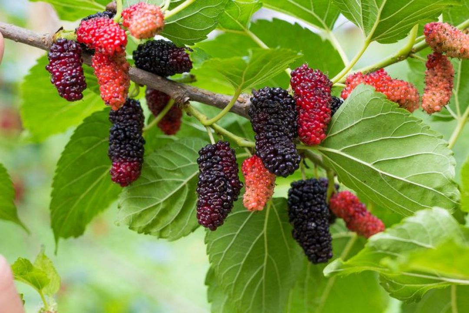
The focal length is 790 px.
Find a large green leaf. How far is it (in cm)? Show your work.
Position in the image: (389, 154)
Endpoints: (335, 114), (457, 205)
Apparent size = sqrt((457 - 335)**2 + (205 - 114)**2) = 152 px
Real size ~ 4.8 cm
Distance from the camera = focal length * real size / apparent size = 790 * 4.8 / 152 = 24.9 cm
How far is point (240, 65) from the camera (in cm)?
23.4
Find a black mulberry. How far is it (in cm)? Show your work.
Position in the image: (126, 142)
Endpoints: (124, 186), (129, 98)
Apparent size = sqrt((129 - 124)**2 + (186 - 98)**2) = 88 px
Real size ~ 3.1 cm
Distance from the camera = focal length * real size / apparent size = 790 * 3.1 / 88 = 27.8 cm
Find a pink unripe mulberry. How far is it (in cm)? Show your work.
Position in the image: (437, 83)
Endpoints: (433, 112), (440, 54)
Apparent size = sqrt((440 - 433)**2 + (112 - 54)**2) = 58 px
Real size ~ 2.0 cm
Distance from the camera = focal length * real size / apparent size = 790 * 2.0 / 58 = 27.2 cm
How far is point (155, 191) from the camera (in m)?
0.286
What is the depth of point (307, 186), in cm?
28.4
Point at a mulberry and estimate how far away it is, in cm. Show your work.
Position in the image: (275, 130)
Endpoints: (268, 88), (282, 176)
Apparent size = sqrt((282 - 268)**2 + (176 - 88)**2) = 89 px
Real size ~ 2.8 cm
Distance from the camera = focal length * real size / apparent size = 790 * 2.8 / 89 = 24.9 cm
